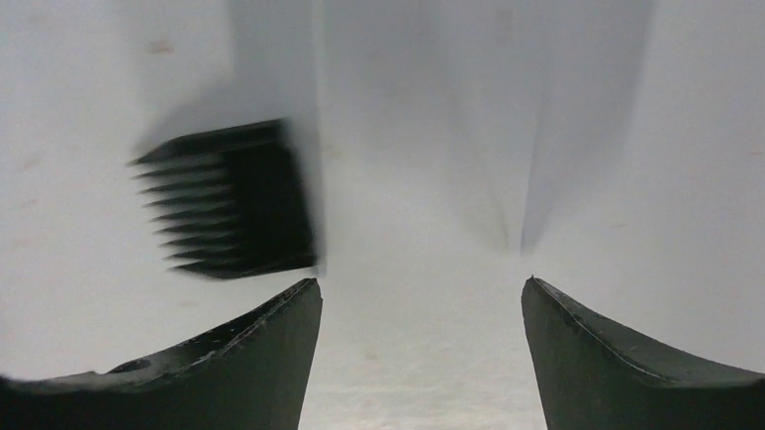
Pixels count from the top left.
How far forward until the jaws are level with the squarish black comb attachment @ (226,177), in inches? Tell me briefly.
Approximately 0.9 inches.
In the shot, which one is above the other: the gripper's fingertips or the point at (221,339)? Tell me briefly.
In the shot, the gripper's fingertips are above the point at (221,339).
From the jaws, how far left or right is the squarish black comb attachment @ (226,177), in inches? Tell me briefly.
About 2.6 inches left.
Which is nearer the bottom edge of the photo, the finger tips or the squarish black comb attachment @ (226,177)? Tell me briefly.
The finger tips are nearer the bottom of the photo than the squarish black comb attachment @ (226,177).
